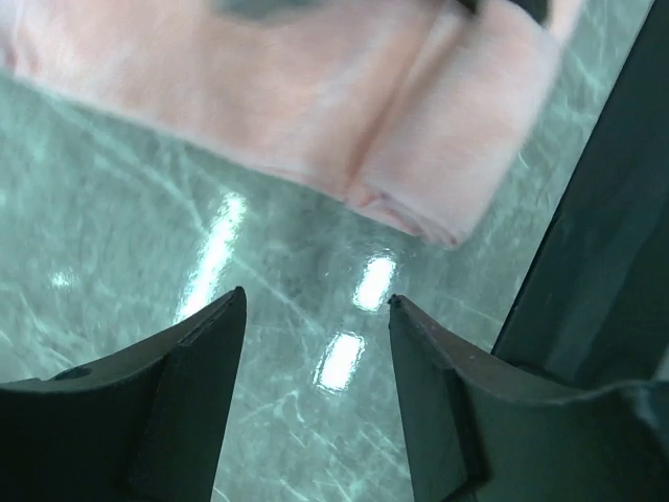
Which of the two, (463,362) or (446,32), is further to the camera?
(446,32)

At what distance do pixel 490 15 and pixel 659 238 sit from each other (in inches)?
7.95

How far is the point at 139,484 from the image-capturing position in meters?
0.074

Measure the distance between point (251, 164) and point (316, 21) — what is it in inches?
3.88

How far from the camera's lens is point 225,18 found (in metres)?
0.246

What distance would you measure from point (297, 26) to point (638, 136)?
0.240m

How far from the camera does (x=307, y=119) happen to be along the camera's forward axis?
0.257m

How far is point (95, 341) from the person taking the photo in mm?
269

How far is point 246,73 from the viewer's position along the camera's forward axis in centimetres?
25.0

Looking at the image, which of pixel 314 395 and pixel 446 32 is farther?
pixel 314 395

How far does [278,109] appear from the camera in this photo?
255mm

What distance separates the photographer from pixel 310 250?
272mm

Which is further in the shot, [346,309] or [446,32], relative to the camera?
[346,309]

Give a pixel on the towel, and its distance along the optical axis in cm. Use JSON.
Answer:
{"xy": [418, 188], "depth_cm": 20.8}

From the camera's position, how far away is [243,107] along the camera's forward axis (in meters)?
0.252

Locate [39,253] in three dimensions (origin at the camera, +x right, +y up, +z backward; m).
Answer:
(-0.189, 0.000, -0.260)

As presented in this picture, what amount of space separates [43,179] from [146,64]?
0.320 ft

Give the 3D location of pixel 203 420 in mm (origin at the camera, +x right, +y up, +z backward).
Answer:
(-33, -42, -103)
